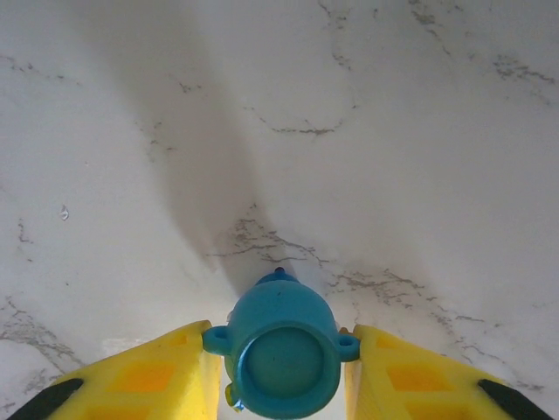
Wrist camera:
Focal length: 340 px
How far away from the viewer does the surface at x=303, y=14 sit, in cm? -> 10 centimeters.
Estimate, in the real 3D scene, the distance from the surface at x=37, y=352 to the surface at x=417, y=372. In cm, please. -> 12 centimeters.
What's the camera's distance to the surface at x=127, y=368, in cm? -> 7 centimeters.
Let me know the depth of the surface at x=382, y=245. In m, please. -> 0.11 meters.
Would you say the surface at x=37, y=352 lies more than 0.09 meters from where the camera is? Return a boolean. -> True
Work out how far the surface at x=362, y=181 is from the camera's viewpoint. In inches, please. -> 4 inches.
